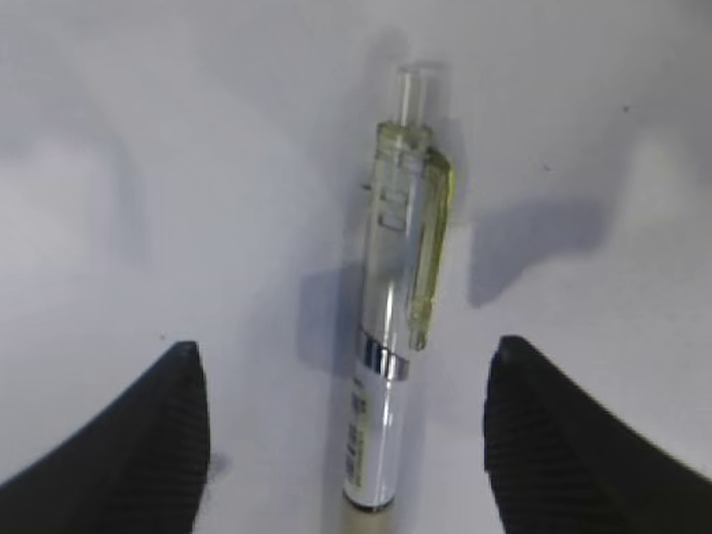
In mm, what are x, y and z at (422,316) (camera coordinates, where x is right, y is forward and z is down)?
(14, 141, 10)

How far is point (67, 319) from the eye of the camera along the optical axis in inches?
5.70

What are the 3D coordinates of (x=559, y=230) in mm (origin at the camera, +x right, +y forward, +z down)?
(43, 141, -8)

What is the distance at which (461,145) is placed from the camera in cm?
13.3

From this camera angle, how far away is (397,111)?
12.8 centimetres

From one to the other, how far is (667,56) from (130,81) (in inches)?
4.07

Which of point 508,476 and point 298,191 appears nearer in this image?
point 508,476

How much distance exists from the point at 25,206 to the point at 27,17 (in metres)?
0.04

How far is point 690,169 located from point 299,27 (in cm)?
8.4

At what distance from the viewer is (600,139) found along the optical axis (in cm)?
13.4

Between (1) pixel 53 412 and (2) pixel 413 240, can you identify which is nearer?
(2) pixel 413 240

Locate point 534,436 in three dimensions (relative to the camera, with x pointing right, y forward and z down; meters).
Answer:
(0.025, 0.097, 0.024)

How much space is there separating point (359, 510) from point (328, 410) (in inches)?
0.90

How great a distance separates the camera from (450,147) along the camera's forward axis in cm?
13.3

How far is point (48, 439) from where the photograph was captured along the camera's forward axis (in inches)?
6.15

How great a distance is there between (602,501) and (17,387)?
0.415 ft

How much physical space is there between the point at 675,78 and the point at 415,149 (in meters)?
0.05

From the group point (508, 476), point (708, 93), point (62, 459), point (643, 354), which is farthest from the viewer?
point (643, 354)

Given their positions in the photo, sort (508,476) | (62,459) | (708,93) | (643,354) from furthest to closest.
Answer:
(643,354), (708,93), (508,476), (62,459)

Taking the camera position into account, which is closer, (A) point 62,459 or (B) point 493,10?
(A) point 62,459

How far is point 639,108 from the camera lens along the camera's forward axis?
5.18 inches

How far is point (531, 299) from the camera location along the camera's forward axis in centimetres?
14.7

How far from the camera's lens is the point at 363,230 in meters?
0.14
